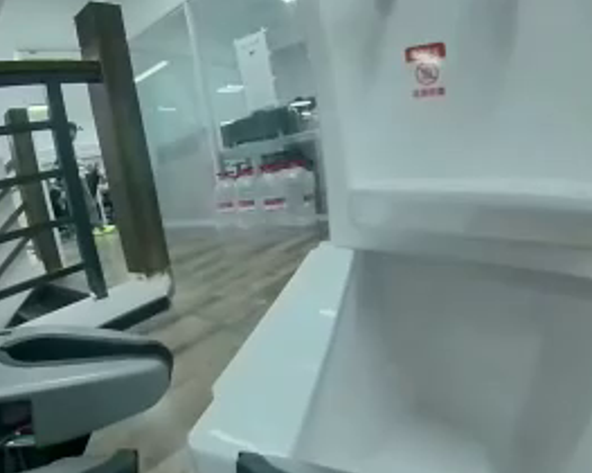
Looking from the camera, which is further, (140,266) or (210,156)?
(210,156)

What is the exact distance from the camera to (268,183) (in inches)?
112.60

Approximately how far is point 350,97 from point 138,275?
128.2cm

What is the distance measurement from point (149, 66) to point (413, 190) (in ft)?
13.038

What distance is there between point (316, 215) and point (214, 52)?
5.928 feet

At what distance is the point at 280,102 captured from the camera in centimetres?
294.3

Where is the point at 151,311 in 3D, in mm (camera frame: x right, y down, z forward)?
(-541, 286, 1192)

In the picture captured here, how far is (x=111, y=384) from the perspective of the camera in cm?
13.0

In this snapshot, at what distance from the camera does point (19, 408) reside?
0.099 meters

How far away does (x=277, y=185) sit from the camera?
9.224 feet

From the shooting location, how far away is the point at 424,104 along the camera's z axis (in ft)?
0.979

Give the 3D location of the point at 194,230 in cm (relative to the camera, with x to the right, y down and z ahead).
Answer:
(-94.8, -6.7, 315.8)

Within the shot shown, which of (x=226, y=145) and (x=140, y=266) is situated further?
(x=226, y=145)

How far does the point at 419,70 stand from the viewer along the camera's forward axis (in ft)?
0.961

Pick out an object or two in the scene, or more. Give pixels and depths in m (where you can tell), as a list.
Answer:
- tall white water dispenser (494,46)
- railing (118,138): 1.182 m

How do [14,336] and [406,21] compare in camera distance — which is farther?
[406,21]

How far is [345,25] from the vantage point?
306mm

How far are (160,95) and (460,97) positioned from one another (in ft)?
12.505
